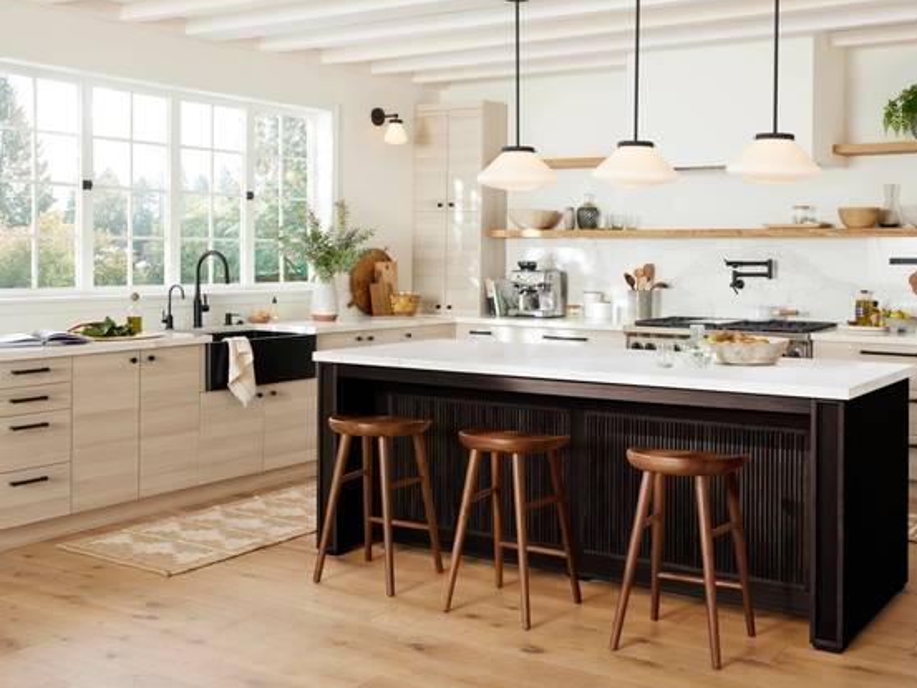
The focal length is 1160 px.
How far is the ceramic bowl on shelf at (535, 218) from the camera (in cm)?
825.8
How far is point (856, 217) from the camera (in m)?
7.023
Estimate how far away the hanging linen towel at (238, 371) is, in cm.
635.2
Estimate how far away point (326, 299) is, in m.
7.543
